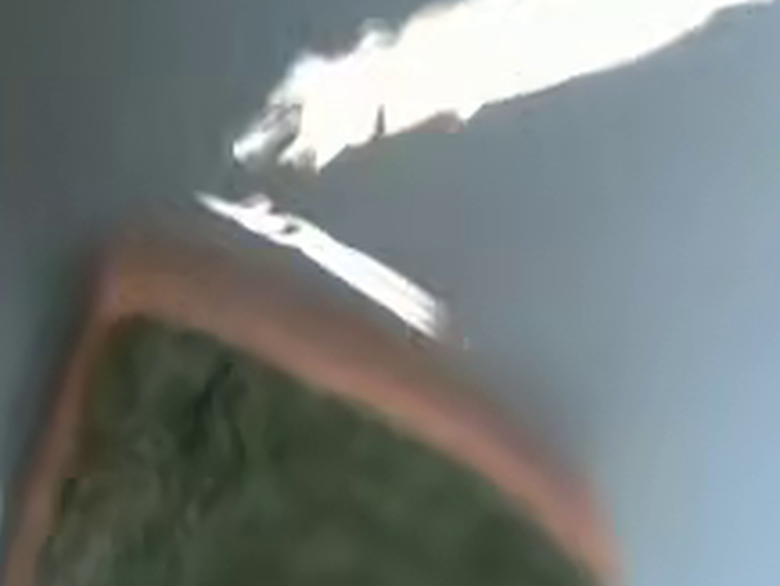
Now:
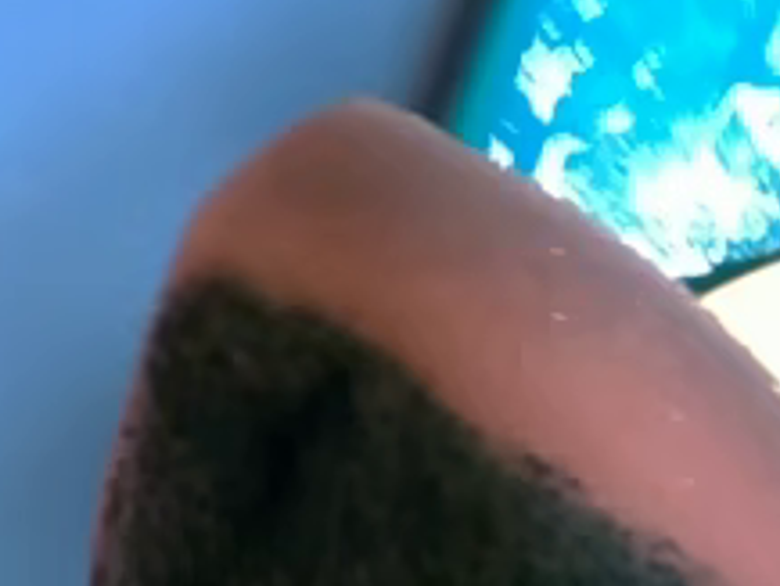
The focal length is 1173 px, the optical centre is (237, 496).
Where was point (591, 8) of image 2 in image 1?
out of view
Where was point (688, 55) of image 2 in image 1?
out of view
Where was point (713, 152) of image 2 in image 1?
out of view
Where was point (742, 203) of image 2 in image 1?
out of view
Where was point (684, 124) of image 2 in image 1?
out of view
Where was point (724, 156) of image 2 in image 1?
out of view
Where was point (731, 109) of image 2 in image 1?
out of view
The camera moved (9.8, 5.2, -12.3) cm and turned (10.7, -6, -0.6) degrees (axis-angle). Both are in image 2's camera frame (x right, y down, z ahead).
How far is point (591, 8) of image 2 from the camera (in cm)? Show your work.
Same point in image 1: out of view, so can't triangulate
Depth by eye ~ 21.7 cm
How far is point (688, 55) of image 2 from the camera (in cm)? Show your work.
Same point in image 1: out of view, so can't triangulate
Depth by eye ~ 21.7 cm
